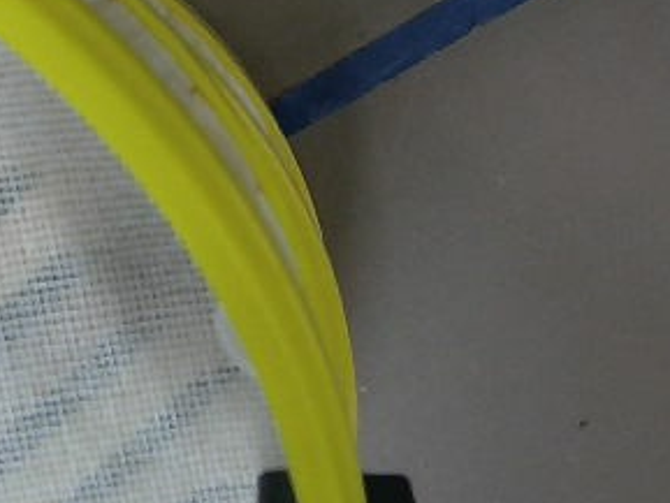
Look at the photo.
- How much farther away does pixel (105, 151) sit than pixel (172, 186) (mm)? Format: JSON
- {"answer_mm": 26}
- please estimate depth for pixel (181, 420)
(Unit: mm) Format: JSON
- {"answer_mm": 162}
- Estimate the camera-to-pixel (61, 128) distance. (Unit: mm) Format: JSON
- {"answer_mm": 145}
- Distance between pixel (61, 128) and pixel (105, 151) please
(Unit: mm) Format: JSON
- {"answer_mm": 7}
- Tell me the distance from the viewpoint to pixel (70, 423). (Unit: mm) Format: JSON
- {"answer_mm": 163}
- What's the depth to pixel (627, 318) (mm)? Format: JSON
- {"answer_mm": 276}
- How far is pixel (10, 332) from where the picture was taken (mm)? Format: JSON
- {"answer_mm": 158}
